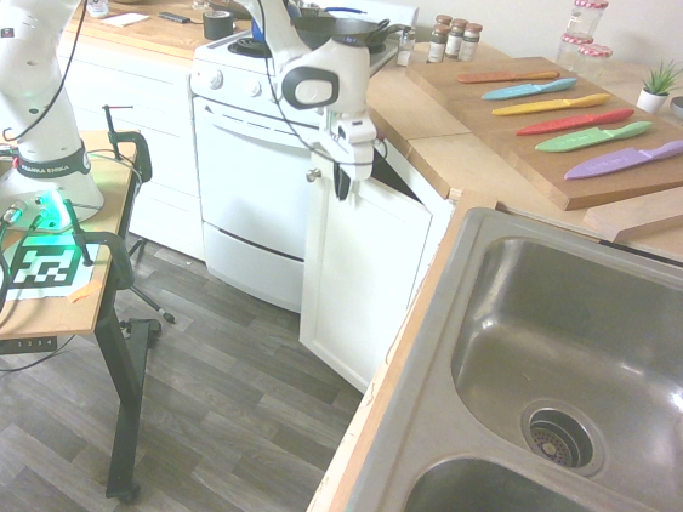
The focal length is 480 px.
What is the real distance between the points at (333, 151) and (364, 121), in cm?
11.9
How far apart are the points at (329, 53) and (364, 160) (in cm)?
21.2
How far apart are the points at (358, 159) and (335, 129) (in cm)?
7.9
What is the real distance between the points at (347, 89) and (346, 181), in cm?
21.9
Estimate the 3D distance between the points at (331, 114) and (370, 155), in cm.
11.3
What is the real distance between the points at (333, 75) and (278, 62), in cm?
13.1
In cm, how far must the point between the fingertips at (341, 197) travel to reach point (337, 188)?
2.9
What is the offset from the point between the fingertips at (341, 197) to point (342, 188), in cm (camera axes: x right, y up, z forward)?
0.0, 1.8, -2.7
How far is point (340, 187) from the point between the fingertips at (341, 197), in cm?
3.8
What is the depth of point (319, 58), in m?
0.877
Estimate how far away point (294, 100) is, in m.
0.888
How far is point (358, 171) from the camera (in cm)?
94.4
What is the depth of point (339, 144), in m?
1.001
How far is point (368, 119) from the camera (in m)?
0.949
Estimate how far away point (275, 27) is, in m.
0.918
